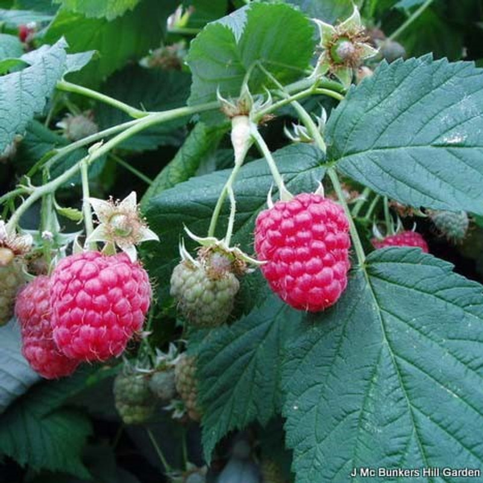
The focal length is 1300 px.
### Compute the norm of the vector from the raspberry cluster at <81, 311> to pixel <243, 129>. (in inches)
Approx. 2.4 inches.

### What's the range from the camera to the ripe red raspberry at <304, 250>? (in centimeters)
Approx. 25.8 centimeters.

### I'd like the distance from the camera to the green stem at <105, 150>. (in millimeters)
Approx. 282 millimeters.

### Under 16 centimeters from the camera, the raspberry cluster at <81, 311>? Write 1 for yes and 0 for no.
0

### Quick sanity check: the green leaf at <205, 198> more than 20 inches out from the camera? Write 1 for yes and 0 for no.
0

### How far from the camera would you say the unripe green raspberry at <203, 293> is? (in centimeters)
Approx. 26.6 centimeters.

